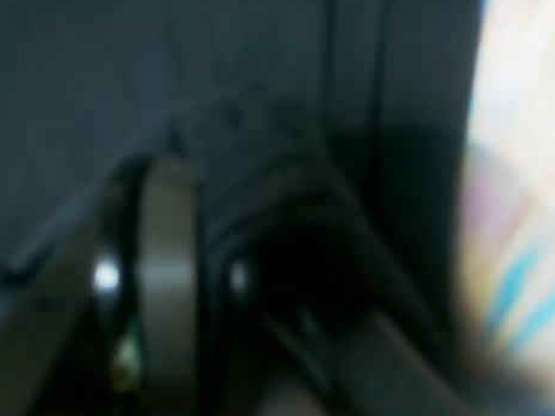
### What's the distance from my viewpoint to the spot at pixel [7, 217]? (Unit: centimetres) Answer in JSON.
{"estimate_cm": 17.3}

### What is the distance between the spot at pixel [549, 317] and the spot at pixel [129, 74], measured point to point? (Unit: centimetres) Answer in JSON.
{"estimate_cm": 10.6}

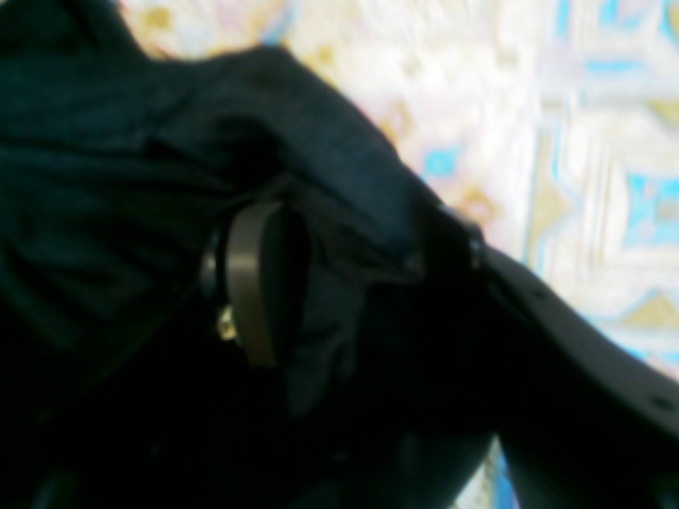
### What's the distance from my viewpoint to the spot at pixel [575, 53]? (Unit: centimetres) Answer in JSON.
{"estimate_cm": 13.0}

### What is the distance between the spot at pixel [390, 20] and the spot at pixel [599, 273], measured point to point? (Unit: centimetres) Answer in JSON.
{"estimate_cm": 11.5}

